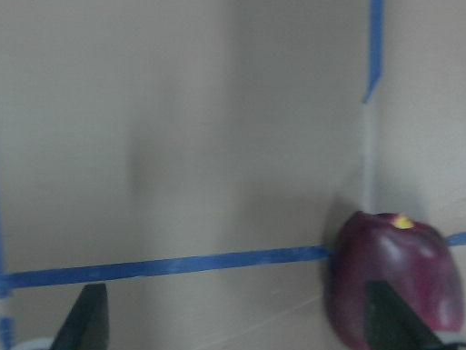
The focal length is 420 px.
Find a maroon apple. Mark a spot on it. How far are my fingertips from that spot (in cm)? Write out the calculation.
Where the fingertips would meet: pixel (233, 291), depth ≈ 16.0 cm
Maroon apple: pixel (391, 247), depth ≈ 25.3 cm
Forward = object depth − fingertip depth = 25.3 − 16.0 = 9.3 cm
Right of the fingertips ≈ 10.2 cm
Down from the fingertips ≈ 0.7 cm
Straight-line distance = √(forward² + right² + down²) = √(9.3² + 10.2² + 0.7²) = 13.8 cm
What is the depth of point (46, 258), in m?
0.250
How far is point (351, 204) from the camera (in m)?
0.284
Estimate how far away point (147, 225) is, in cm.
25.9
